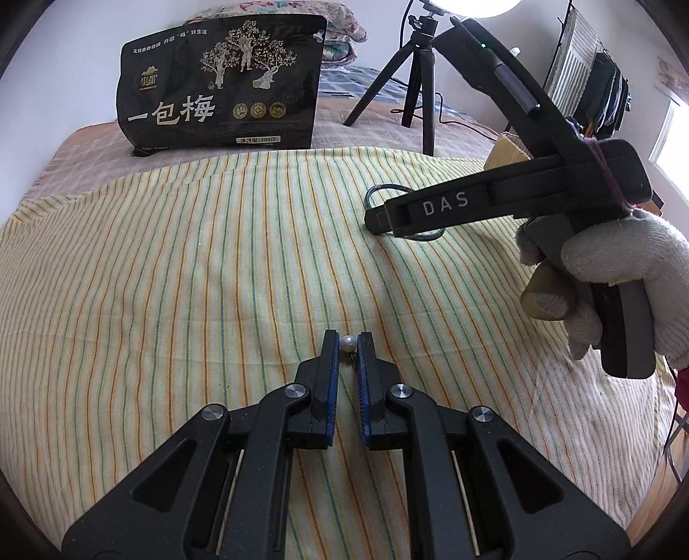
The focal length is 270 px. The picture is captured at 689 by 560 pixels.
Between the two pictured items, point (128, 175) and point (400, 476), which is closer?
point (400, 476)

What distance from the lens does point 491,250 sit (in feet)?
0.64

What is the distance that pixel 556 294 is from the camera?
10.1cm

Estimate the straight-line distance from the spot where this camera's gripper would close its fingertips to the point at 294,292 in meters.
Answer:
0.04

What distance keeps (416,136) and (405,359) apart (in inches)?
13.64

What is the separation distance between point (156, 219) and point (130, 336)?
9.2 cm

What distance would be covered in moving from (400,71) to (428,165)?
1.55 meters

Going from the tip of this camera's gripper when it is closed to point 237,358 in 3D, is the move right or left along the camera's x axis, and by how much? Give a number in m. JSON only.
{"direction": "left", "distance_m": 0.049}

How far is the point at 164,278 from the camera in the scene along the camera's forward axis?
0.415 feet

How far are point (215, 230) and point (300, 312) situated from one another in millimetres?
82

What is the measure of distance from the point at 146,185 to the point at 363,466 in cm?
25.4

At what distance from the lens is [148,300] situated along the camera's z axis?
115mm

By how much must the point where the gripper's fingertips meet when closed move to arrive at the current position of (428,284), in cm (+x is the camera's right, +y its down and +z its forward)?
(5.1, -2.7, 2.7)

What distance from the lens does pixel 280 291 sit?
5.39 inches

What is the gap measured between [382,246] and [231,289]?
0.10m

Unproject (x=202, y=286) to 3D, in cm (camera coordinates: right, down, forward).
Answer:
(-7.7, 0.8, 12.9)

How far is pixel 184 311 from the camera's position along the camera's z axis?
11.7cm

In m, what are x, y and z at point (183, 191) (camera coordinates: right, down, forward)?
(-0.129, -0.063, 0.176)

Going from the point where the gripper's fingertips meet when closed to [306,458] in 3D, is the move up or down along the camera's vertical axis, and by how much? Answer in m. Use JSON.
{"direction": "down", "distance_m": 0.041}

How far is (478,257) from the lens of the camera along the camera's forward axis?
7.27 inches

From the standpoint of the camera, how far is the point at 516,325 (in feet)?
0.49

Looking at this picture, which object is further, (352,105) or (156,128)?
(352,105)

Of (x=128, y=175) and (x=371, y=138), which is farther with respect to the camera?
(x=371, y=138)

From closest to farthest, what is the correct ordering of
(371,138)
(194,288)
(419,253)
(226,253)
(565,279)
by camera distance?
(565,279) < (194,288) < (226,253) < (419,253) < (371,138)

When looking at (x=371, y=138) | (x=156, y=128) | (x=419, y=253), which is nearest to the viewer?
(x=419, y=253)

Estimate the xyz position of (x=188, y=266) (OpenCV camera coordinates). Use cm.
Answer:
(-9.1, -0.2, 13.5)

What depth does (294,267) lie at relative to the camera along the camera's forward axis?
14.9 centimetres
